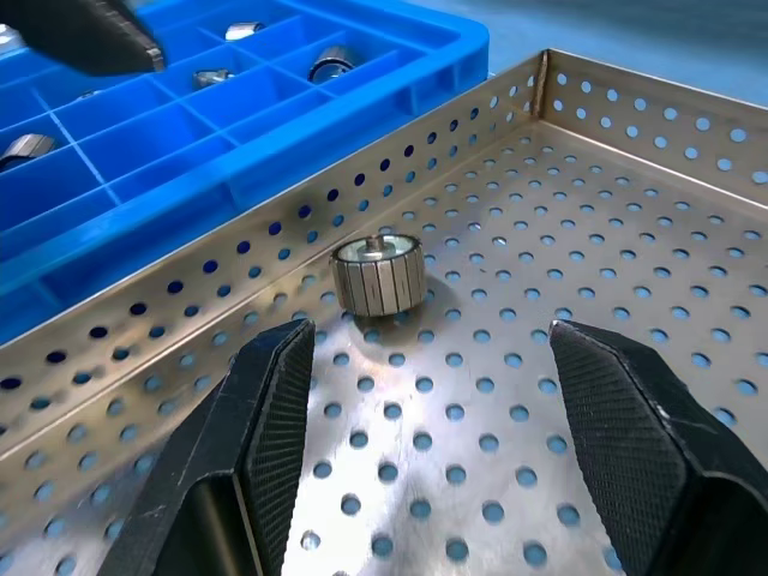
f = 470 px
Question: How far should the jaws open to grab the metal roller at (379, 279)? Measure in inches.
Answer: About 1.3 inches

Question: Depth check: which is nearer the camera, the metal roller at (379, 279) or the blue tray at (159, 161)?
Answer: The metal roller

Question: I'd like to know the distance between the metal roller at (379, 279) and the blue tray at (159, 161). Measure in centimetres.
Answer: About 12.4 centimetres

